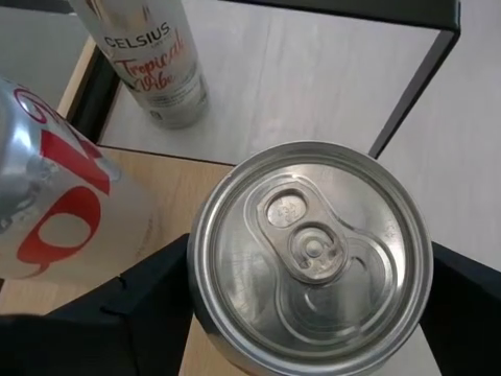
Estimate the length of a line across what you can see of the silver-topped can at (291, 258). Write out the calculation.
Real size ≈ 5.7 cm
Edges: (188, 258), (431, 258)
Size in the image = 431 − 188 = 243 px
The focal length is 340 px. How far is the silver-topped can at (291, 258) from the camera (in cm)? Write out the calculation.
Depth = focal length × real size ÷ size in the image = 340 × 5.7 ÷ 243 = 8.0 cm
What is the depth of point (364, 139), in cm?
27.5
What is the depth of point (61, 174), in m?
0.109
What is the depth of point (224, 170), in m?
0.209
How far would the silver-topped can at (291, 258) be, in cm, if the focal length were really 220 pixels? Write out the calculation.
Depth = focal length × real size ÷ size in the image = 220 × 5.7 ÷ 243 = 5.2 cm
